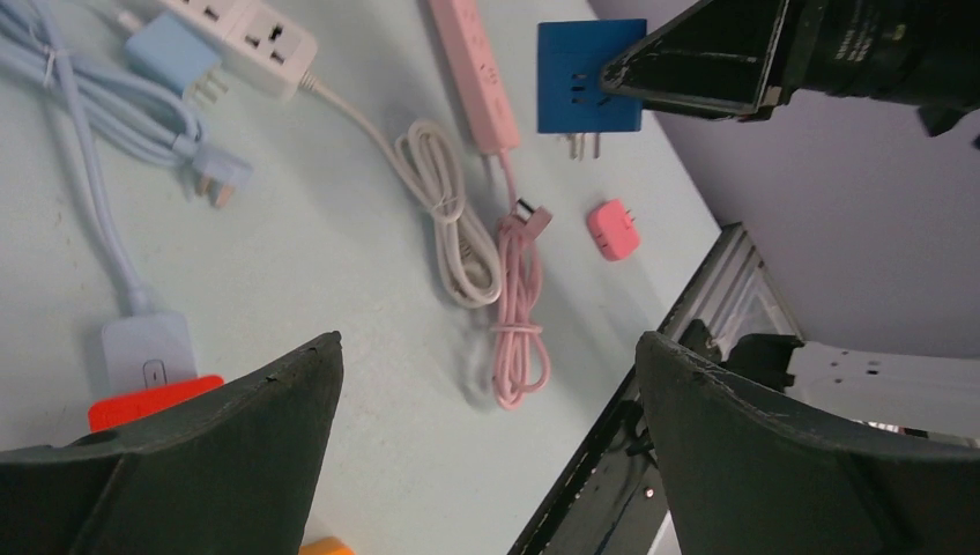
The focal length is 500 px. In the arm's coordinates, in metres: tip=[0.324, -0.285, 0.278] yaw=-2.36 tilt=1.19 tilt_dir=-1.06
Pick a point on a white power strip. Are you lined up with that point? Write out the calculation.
White power strip: pixel (267, 46)
Spot straight below the gripper: (291, 378)
Offset right in the image ≈ -0.046 m
Offset up in the image ≈ 0.243 m
Image right, in the arm's axes = (cos(yaw), sin(yaw)) = (cos(-2.36), sin(-2.36)) = (-0.710, -0.704)
Image up, in the arm's axes = (-sin(yaw), cos(yaw)) = (0.704, -0.710)
Move = offset right · image right + offset up · image up = -0.046 · (-0.710, -0.704) + 0.243 · (0.704, -0.710) = (0.204, -0.140) m
Target = tip + move = (0.324, -0.285) + (0.204, -0.140) = (0.528, -0.425) m
Distance to move = √(0.204² + (-0.140)²) = 0.247 m
Lined up (within 0.02 m)? 0.247 ≥ 0.02, so no
